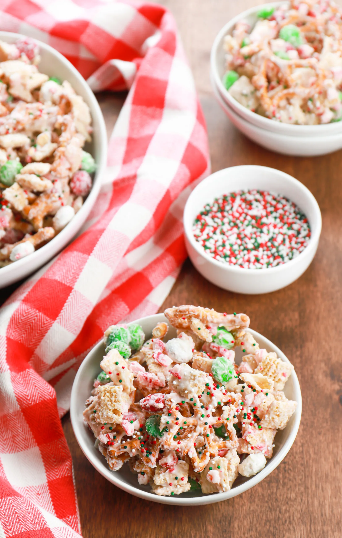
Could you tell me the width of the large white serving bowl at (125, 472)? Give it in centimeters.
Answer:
13.2
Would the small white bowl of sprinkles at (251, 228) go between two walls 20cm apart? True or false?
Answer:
true
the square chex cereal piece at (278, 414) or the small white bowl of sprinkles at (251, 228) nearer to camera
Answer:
square chex cereal piece
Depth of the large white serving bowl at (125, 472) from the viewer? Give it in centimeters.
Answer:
45.5
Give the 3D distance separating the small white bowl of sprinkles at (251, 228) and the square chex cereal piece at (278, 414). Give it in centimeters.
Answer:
16.5
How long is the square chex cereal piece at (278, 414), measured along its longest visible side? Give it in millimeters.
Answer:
24
